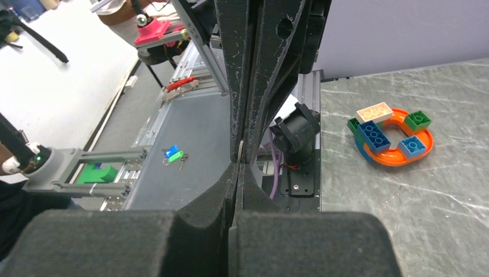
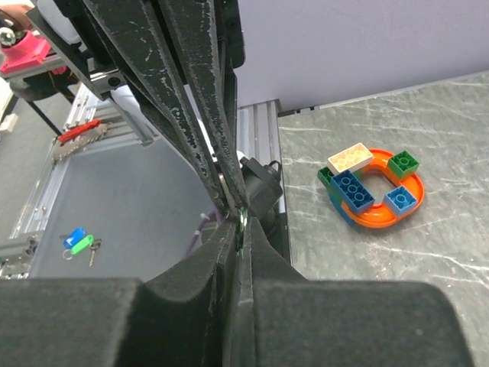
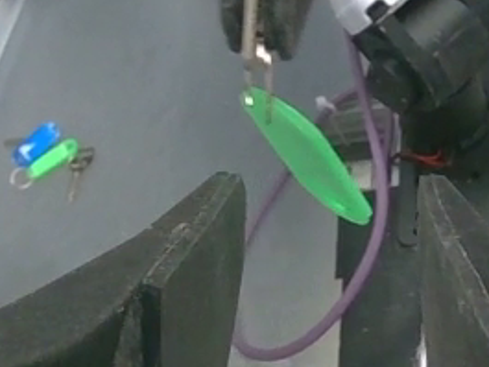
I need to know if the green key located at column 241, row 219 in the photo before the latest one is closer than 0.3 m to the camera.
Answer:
Yes.
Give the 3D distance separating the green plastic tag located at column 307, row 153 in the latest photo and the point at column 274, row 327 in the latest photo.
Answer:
It comes to 0.400 m.
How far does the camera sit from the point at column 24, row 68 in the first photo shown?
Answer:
Its depth is about 1.890 m.
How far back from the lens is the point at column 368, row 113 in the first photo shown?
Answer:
Somewhere near 0.512 m.
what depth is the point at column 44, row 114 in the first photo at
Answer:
Roughly 1.990 m.
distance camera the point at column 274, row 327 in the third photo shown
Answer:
Depth: 0.554 m.
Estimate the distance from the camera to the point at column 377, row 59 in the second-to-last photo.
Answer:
0.631 m.
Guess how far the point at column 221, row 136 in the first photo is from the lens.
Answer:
Roughly 0.696 m from the viewpoint.
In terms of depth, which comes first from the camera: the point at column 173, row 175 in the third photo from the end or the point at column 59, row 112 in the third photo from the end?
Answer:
It's the point at column 173, row 175 in the third photo from the end.
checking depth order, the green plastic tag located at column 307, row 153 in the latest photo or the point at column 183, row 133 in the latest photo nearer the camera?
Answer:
The green plastic tag located at column 307, row 153 in the latest photo is in front.
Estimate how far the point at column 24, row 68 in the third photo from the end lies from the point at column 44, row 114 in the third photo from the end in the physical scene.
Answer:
I get 0.364 m.
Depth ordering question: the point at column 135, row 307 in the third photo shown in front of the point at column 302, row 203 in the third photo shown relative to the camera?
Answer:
Yes.
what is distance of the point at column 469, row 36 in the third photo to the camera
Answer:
Around 0.456 m.
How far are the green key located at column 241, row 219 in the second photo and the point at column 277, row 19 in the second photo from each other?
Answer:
0.531 m
